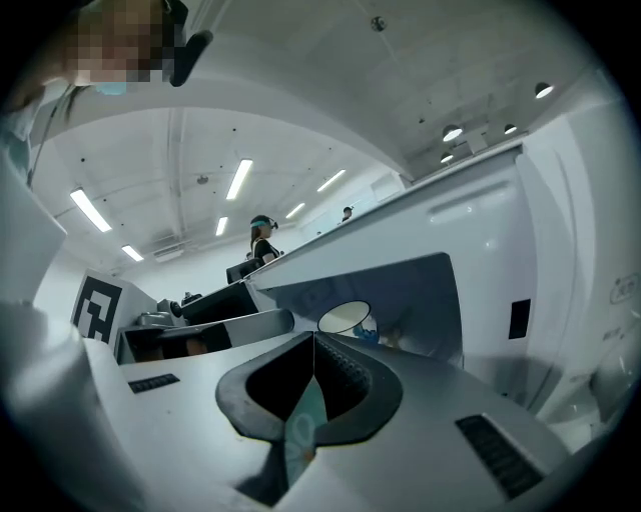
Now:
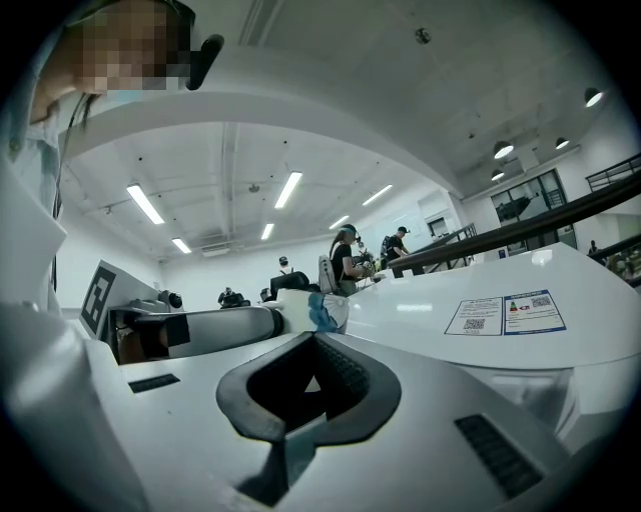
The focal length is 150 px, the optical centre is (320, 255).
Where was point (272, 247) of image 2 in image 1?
[228, 243]
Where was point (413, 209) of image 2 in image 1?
[366, 193]
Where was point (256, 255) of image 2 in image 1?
[212, 253]
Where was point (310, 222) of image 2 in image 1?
[266, 212]
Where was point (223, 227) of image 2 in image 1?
[174, 227]
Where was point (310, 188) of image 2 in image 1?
[263, 176]
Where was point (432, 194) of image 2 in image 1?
[384, 177]
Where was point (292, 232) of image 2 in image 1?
[248, 225]
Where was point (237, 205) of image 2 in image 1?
[187, 201]
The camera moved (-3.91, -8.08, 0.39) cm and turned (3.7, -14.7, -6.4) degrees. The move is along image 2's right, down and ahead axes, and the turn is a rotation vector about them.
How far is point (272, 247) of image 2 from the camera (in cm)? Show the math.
In image 1: (228, 243)
Lens distortion: too large to triangulate
Estimated depth ≈ 529.5 cm
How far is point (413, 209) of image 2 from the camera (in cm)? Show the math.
In image 1: (366, 193)
Lens distortion: too large to triangulate
Estimated depth ≈ 416.9 cm
